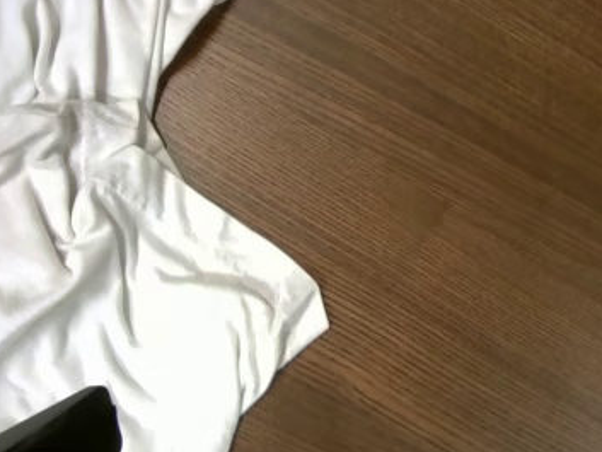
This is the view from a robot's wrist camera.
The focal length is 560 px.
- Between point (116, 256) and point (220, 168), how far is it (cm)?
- 5.7 cm
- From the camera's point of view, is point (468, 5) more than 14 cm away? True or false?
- True
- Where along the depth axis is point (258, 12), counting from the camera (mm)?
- 259 mm
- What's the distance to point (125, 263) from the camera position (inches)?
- 9.7 in
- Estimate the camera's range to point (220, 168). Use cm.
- 25.6 cm
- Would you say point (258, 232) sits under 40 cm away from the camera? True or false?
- True
